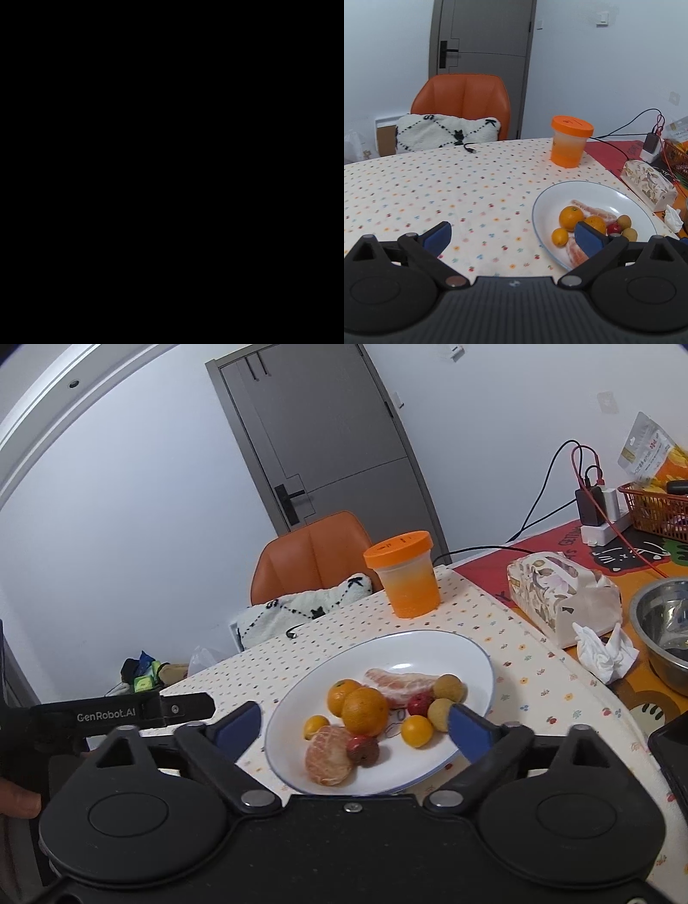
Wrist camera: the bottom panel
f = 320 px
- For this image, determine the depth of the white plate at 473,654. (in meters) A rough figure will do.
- 0.27 m
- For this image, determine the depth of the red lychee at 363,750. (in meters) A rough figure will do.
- 0.24 m
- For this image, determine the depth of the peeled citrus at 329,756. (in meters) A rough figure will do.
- 0.24 m
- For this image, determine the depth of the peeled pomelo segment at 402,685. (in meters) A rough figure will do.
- 0.29 m
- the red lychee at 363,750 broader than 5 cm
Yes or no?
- No
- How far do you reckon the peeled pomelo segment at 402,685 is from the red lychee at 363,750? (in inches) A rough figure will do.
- 3 in
